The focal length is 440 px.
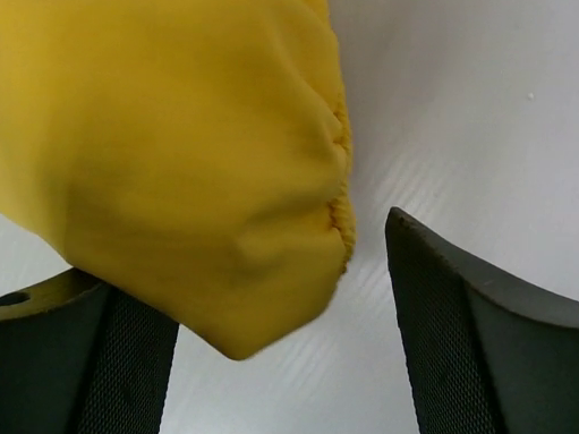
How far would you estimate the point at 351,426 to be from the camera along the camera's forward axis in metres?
0.222

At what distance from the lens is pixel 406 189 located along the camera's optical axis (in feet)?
0.672

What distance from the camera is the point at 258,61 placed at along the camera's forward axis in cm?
12.4

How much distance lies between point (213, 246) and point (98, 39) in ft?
0.201

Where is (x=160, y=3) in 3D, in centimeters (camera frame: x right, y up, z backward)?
(-3.5, 5.7, -11.5)

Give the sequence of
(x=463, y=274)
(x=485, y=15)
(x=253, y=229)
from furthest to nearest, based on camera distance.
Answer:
(x=485, y=15) → (x=253, y=229) → (x=463, y=274)

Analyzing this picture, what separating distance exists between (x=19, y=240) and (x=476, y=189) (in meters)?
0.224

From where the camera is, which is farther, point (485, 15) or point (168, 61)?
point (485, 15)

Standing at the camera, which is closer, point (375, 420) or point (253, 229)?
point (253, 229)

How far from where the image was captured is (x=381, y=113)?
7.90 inches

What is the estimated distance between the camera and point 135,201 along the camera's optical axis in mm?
113

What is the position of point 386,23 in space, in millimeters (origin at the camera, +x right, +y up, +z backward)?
(44, 87, -193)

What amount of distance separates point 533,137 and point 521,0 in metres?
0.063

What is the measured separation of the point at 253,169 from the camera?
0.401 ft

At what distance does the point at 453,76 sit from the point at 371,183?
6.2 cm

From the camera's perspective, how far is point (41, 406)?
78mm

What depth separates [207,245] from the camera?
118mm

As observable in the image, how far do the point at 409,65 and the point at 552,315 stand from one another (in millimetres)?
158

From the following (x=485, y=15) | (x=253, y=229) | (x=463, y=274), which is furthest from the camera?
(x=485, y=15)

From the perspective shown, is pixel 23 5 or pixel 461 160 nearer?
pixel 23 5

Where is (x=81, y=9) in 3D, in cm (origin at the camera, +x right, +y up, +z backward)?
(-5.3, 5.3, -10.8)

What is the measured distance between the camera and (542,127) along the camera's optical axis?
0.658ft

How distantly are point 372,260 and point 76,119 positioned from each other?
0.472 ft
